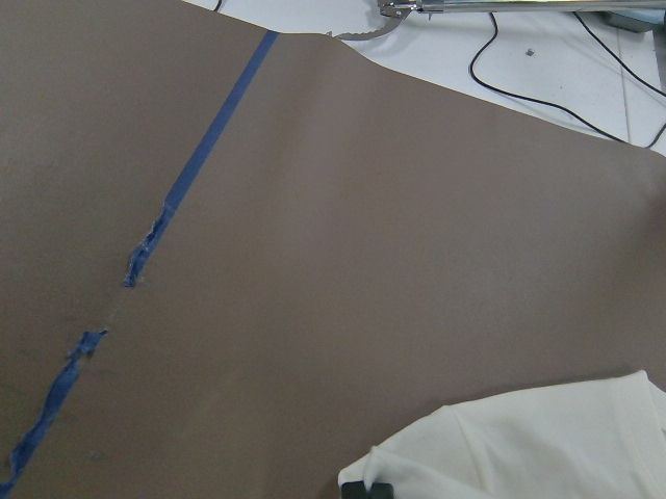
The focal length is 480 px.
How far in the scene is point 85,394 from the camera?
0.240m

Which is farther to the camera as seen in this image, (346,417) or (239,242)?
(239,242)

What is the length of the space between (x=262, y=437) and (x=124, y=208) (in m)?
0.162

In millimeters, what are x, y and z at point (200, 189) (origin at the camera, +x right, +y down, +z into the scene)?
(-87, -41, 316)

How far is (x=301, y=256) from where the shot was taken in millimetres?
303

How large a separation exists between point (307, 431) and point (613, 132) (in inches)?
21.79

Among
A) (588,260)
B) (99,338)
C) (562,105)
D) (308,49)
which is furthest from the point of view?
(562,105)

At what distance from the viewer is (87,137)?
1.058 ft

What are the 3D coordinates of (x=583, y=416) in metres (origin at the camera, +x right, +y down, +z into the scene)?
(0.144, 0.095, 0.279)

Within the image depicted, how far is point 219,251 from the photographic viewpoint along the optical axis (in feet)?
0.969

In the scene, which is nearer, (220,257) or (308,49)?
(220,257)

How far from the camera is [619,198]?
0.380m

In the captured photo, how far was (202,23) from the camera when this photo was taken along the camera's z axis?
0.403m

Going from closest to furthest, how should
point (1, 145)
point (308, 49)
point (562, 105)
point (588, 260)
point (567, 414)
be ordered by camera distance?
point (567, 414) → point (1, 145) → point (588, 260) → point (308, 49) → point (562, 105)

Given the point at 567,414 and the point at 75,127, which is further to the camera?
the point at 75,127

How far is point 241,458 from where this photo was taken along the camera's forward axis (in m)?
0.237

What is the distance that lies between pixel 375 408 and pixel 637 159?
0.319 meters

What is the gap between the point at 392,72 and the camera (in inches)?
16.21

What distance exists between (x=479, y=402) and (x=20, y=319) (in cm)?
25.2

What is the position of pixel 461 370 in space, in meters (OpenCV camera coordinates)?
(0.074, 0.069, 0.281)

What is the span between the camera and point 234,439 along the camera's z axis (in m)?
0.241

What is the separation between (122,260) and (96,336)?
0.047 meters

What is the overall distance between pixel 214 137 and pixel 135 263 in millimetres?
110
